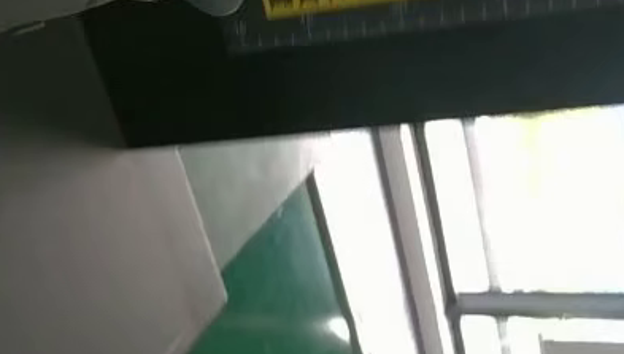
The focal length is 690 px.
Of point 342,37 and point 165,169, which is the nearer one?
point 342,37

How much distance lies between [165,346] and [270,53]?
0.19 m

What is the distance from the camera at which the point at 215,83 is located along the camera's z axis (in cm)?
35.6

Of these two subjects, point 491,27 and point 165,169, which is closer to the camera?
point 491,27

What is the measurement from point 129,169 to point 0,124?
93mm

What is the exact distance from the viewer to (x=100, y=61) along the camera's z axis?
0.38m

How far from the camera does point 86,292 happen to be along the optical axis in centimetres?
35.7

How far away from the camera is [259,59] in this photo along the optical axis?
33.9 cm

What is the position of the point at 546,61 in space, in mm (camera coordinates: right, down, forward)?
(100, -50, 287)

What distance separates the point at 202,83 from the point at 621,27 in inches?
8.03

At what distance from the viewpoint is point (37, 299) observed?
32.5 centimetres

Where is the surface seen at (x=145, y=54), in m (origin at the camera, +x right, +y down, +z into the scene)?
(-0.089, -0.066, 0.363)

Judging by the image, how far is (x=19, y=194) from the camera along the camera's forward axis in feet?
1.06

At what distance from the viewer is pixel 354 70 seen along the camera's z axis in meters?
0.32

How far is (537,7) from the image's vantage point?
27.8 cm

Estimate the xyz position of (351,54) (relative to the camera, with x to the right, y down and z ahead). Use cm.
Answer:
(1.9, -5.8, 31.9)

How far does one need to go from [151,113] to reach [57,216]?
0.248 ft

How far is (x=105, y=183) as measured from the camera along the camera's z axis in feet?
1.25

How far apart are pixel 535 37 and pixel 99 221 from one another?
0.24m
